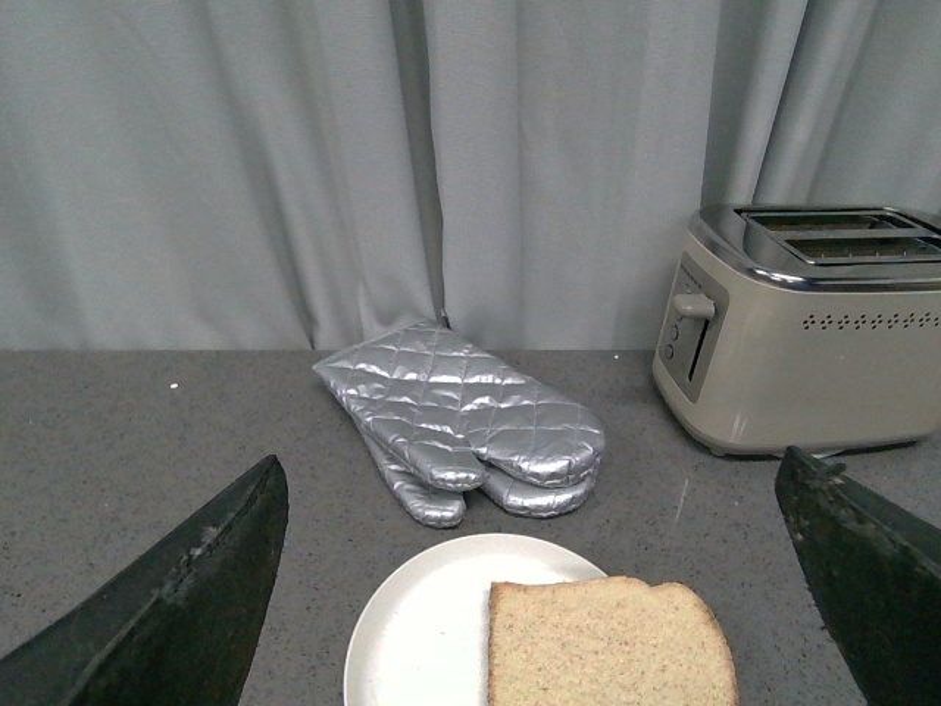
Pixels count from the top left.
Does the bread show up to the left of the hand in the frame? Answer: No.
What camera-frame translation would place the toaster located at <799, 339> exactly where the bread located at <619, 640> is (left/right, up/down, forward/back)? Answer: 16.1 cm to the left, 18.5 cm down, 9.4 cm back.
